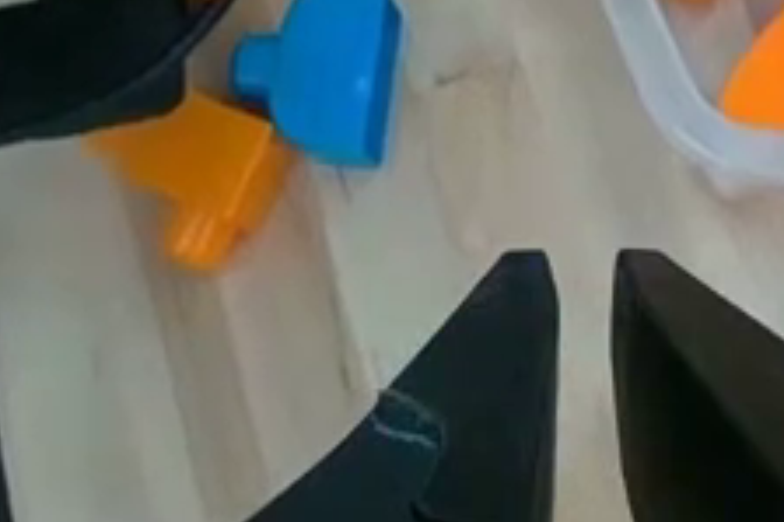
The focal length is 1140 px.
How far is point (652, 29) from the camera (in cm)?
28.4
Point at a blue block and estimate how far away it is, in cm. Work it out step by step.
Position in the image: (316, 71)
Endpoints: (232, 75), (393, 75)
Size in pixels = 393 − 232 = 161 px
True size ≈ 6.0 cm
Depth = focal length × true size / size in pixels = 1140 × 6.0 / 161 = 42.5 cm
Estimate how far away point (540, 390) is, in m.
0.08
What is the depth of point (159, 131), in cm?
41.7
